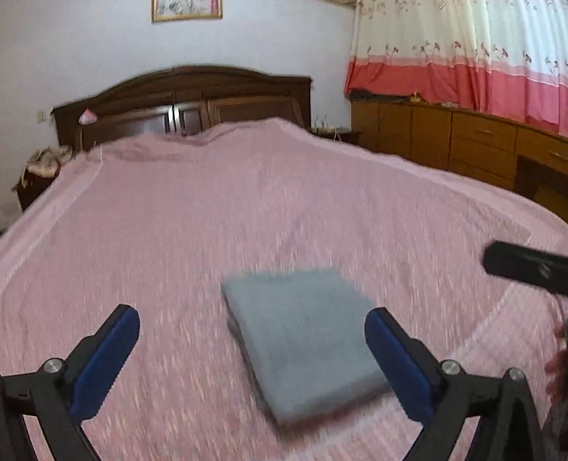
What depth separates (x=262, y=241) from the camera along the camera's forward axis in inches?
19.51

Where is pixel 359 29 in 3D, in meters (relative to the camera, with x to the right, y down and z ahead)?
(0.897, -2.153, 2.294)

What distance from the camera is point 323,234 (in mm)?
513

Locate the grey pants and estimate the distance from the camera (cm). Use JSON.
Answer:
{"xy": [306, 339], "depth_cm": 24.3}

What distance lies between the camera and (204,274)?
40.1 cm

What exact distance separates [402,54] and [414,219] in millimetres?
2391

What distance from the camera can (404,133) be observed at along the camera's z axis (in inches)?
85.36

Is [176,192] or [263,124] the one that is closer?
[176,192]

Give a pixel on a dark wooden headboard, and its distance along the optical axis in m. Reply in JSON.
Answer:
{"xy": [182, 103], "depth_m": 1.810}

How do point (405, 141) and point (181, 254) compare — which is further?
point (405, 141)

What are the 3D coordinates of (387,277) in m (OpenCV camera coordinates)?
(0.159, 0.070, 0.392)

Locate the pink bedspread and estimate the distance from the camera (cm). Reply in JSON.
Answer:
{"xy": [217, 228], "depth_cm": 54.5}

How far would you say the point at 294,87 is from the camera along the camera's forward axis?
2.20 metres

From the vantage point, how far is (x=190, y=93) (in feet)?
5.95

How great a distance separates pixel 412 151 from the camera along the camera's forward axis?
213.8cm

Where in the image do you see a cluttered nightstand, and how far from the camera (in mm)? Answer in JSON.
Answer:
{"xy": [39, 170], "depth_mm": 1173}

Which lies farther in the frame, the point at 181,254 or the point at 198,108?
the point at 198,108

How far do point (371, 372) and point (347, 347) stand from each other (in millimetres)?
34

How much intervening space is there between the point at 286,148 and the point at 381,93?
167.6cm

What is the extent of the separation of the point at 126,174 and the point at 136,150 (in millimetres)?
425

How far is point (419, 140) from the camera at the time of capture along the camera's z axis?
202.8 cm
